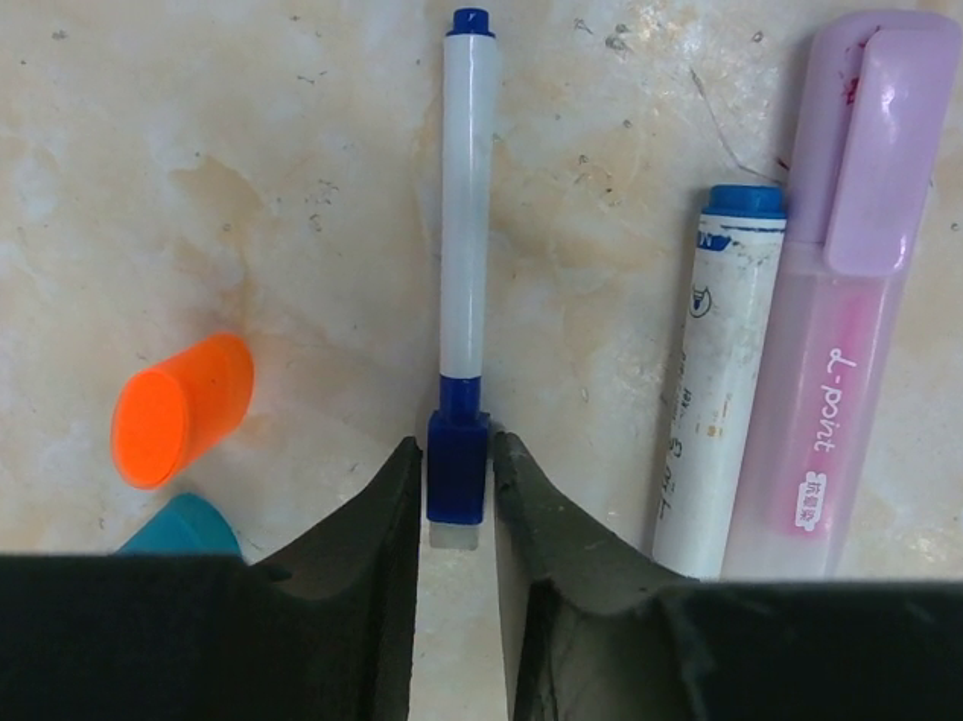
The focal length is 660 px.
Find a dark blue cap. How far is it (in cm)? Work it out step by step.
Pixel: (457, 464)
Edges: (453, 523), (461, 379)
Size in the image = sqrt((461 - 453)^2 + (523 - 379)^2) = 144 px
Actual size: about 3.2 cm
Depth = focal length * actual size / size in the image = 660 * 3.2 / 144 = 14.7 cm
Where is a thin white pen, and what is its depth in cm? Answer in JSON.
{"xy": [464, 200], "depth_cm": 13.1}
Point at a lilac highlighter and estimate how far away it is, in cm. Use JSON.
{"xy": [848, 274], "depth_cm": 11.9}
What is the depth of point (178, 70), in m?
0.138
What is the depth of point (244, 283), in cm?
14.9
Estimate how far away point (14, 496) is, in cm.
17.1
